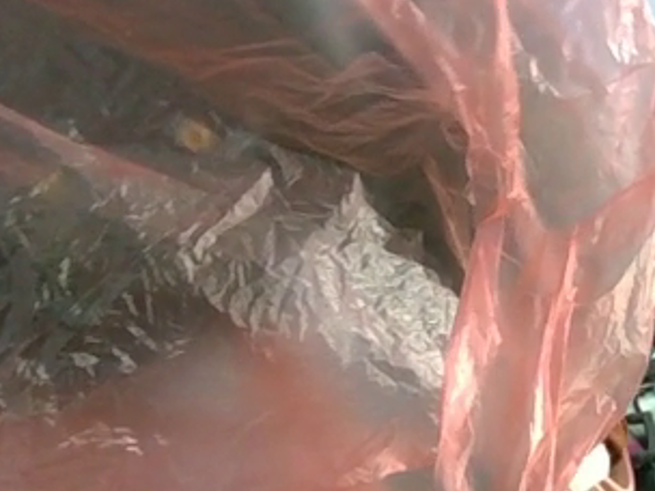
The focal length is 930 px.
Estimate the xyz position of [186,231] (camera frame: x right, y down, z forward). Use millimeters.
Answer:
(-18, -1, 130)

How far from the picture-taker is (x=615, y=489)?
91.8 cm

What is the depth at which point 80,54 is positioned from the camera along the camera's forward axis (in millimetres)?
133

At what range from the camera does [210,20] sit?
132 mm

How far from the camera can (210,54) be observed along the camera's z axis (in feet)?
0.435

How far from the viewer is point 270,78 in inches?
5.17

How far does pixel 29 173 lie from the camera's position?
5.13 inches

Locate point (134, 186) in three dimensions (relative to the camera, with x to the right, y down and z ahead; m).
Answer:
(-0.024, -0.007, 0.131)

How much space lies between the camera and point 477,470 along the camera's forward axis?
0.340 feet

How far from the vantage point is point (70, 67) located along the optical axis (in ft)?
0.433

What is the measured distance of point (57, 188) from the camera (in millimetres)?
131
